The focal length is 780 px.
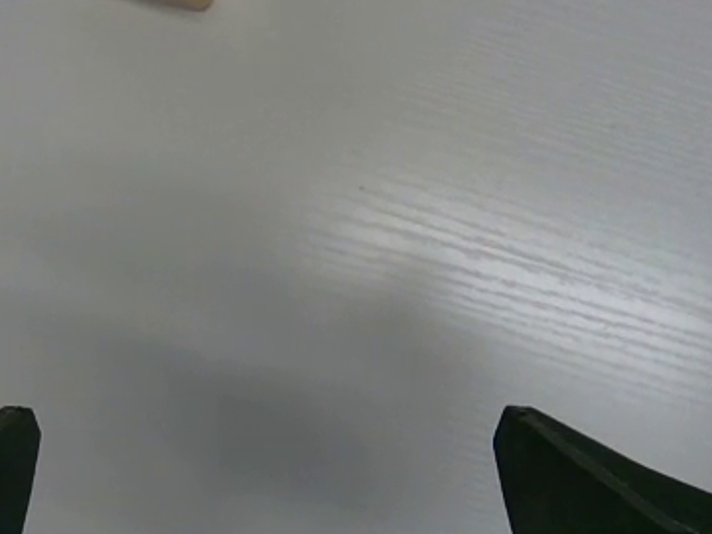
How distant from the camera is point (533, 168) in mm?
292

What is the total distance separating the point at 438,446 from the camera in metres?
0.29

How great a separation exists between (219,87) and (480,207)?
0.357ft

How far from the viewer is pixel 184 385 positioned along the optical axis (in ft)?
0.97

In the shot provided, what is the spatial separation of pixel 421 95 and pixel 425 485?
0.15 m

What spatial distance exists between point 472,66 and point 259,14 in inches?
3.25

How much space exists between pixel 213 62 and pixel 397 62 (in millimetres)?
70

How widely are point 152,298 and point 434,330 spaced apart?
10.9cm

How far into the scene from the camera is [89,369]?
0.983ft

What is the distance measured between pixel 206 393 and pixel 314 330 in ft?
0.16

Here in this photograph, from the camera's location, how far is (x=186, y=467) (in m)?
0.30

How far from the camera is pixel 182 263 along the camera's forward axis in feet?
0.98

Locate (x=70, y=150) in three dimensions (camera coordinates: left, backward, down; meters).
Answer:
(0.114, -0.302, -0.046)

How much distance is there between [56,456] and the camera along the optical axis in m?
0.30

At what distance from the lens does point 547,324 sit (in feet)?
0.95

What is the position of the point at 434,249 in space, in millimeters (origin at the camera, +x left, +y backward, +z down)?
(-29, -293, -6)

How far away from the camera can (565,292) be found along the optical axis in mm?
290

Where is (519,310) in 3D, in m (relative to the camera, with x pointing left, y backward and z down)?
(-0.059, -0.291, 0.016)
